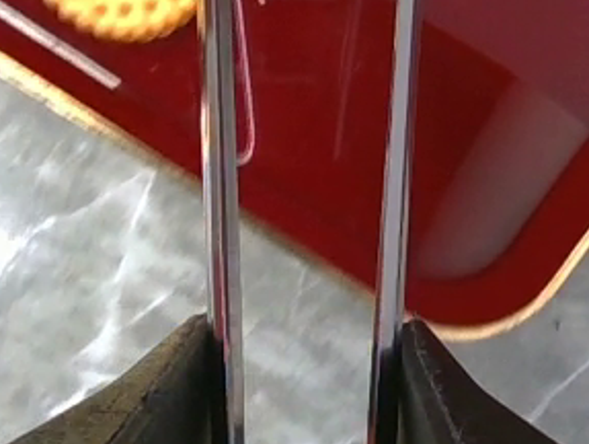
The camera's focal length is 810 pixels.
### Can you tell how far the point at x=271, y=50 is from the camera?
About 8.2 in.

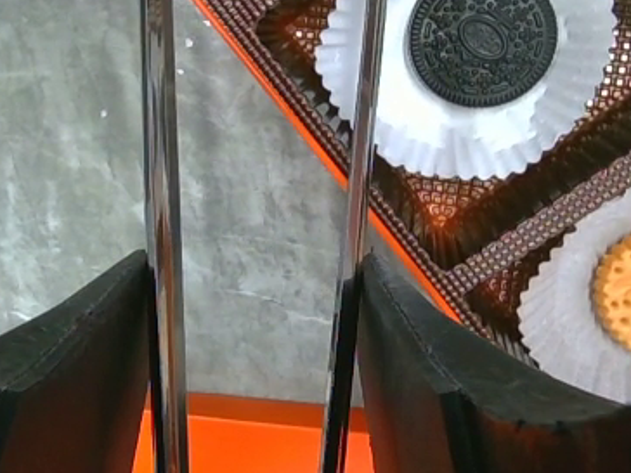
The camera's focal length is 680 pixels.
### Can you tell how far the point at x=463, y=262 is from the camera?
About 8.3 in.

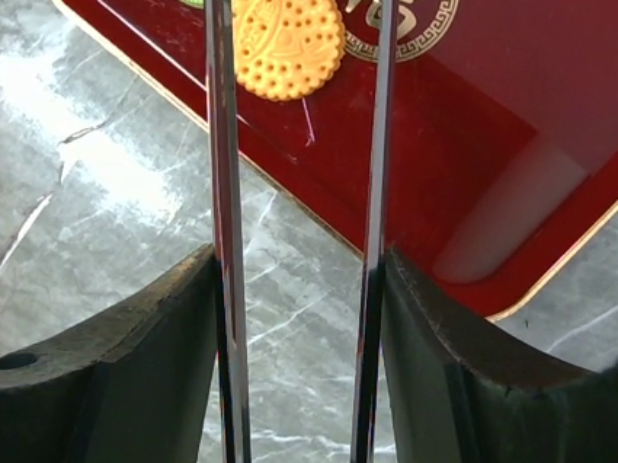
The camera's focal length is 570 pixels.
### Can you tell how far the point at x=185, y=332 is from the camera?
About 4.3 in.

